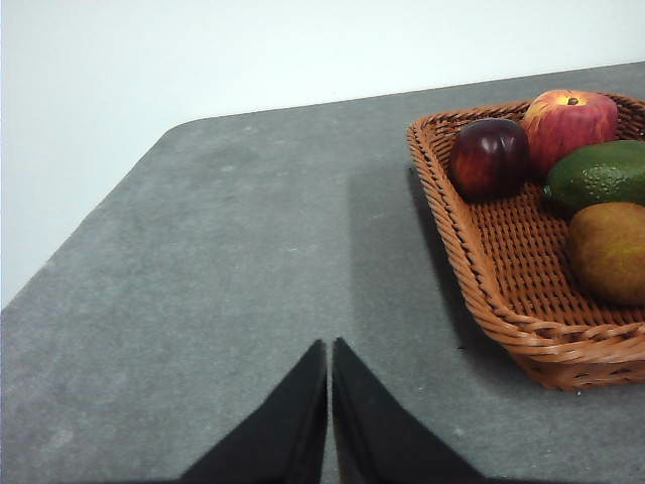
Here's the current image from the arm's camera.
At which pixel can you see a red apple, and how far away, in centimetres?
(568, 121), 34.2 cm
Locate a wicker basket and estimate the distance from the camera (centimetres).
(484, 292), 21.5 cm
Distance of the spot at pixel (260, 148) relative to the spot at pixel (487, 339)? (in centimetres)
40.5 cm
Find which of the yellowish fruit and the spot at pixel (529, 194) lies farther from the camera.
The spot at pixel (529, 194)
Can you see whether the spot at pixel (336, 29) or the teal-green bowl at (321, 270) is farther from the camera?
I can't spot any teal-green bowl.
